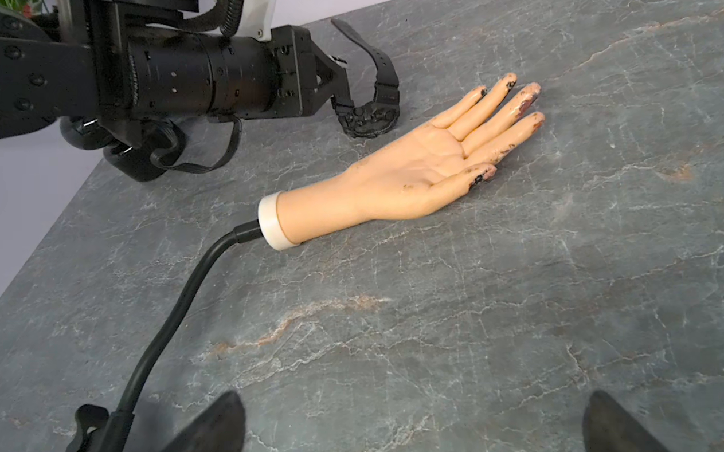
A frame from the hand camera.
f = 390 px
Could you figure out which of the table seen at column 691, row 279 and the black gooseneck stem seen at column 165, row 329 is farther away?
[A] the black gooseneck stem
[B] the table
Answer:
A
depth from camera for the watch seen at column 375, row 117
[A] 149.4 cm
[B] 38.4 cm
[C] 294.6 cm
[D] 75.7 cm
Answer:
B
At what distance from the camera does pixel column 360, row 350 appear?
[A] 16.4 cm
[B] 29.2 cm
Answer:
B
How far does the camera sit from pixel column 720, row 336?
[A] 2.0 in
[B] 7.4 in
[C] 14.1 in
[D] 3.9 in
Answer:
B
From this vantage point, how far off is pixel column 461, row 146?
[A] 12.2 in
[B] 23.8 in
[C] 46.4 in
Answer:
A
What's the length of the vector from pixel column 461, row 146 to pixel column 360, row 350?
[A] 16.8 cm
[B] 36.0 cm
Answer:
A
